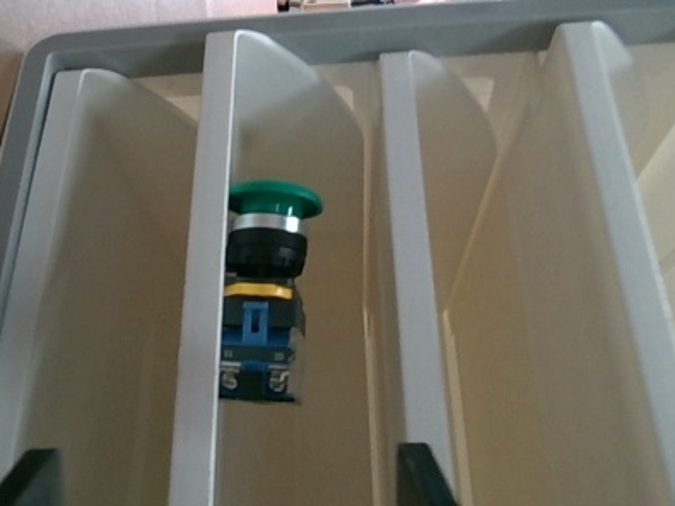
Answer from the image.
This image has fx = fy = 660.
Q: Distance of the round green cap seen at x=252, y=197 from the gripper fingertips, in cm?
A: 10.4 cm.
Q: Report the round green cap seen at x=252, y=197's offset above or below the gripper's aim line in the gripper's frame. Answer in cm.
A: Up: 6.3 cm.
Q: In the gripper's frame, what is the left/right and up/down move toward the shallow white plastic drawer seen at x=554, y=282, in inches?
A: Right: 4.7 in / up: 1.1 in.
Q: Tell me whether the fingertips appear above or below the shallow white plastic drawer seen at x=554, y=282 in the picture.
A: Below.
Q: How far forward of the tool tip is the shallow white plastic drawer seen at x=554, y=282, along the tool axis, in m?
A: 0.098 m.
